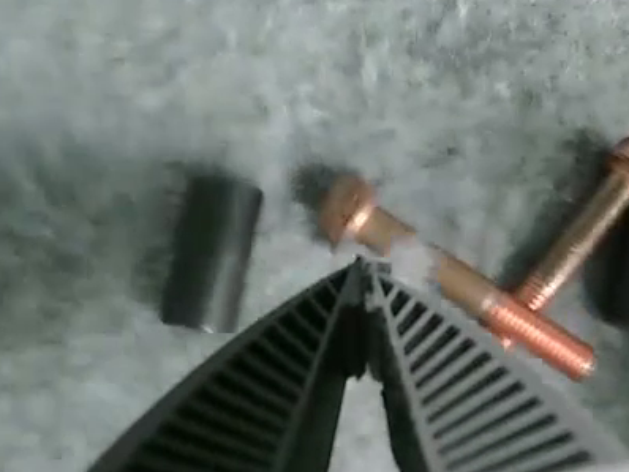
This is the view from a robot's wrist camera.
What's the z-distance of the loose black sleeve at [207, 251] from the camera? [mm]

Around 160 mm.

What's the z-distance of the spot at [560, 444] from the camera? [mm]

Around 84 mm.

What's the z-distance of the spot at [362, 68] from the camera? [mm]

Around 183 mm.

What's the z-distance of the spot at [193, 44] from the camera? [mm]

Around 180 mm.

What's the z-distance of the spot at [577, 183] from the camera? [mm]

Around 185 mm.

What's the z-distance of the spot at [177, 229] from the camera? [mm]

Around 165 mm.

